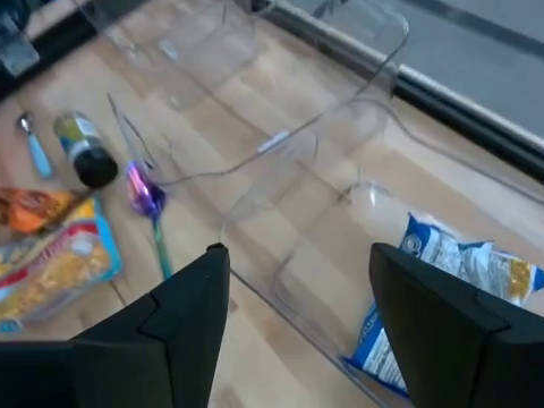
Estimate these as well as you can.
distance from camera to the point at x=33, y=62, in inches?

23 inches.

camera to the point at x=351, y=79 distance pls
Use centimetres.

43 centimetres.

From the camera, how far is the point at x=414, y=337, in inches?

3 inches.

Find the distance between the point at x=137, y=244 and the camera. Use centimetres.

39 centimetres.

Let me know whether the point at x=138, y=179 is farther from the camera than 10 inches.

Yes.

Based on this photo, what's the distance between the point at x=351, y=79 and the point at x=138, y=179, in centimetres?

27 centimetres.

